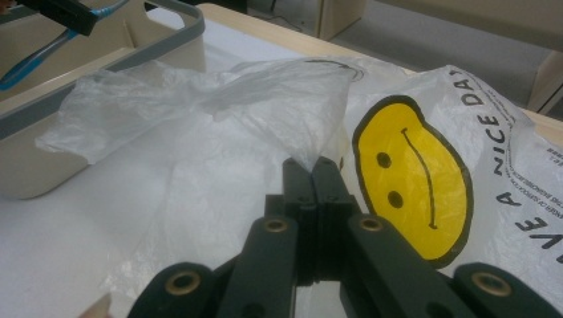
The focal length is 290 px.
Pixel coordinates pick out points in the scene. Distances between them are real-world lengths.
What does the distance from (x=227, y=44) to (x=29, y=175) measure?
32.2cm

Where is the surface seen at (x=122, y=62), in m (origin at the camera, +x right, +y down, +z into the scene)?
(-0.146, -0.089, 0.265)

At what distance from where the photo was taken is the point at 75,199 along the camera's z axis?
10.49 inches

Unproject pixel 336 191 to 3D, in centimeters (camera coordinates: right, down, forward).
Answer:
(1.6, 0.9, 8.4)

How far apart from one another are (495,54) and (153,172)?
7.497 ft

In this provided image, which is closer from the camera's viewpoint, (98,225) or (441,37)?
(98,225)

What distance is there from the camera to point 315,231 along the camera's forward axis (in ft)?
0.259

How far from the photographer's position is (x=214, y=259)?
23.1 centimetres

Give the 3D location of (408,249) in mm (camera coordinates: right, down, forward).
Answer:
(27, 19, 61)

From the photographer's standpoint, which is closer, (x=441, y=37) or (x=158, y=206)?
(x=158, y=206)

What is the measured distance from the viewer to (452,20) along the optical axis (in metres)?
1.352

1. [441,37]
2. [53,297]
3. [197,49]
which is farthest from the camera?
[441,37]

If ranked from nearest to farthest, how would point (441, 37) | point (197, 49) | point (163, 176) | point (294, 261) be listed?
point (294, 261) → point (163, 176) → point (197, 49) → point (441, 37)

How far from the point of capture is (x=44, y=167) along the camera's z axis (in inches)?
10.02

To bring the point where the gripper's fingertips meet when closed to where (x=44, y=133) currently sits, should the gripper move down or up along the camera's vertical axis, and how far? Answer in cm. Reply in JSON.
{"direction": "up", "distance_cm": 2.8}

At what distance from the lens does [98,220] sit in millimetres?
253

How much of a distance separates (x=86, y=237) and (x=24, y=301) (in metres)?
0.054

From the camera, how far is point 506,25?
4.082 ft

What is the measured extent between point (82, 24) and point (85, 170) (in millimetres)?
140

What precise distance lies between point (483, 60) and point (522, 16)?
665 millimetres

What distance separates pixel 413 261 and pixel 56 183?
320 mm

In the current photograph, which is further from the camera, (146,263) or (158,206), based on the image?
(158,206)

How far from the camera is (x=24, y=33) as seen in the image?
349 mm

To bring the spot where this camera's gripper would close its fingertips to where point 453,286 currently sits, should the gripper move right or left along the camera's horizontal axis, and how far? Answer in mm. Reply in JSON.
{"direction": "right", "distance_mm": 24}

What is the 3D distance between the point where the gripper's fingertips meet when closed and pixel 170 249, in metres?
0.173

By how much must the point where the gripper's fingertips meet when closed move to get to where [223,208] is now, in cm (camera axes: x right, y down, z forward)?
(-6.1, 3.8, 14.9)

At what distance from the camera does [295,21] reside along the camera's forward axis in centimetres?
200.4
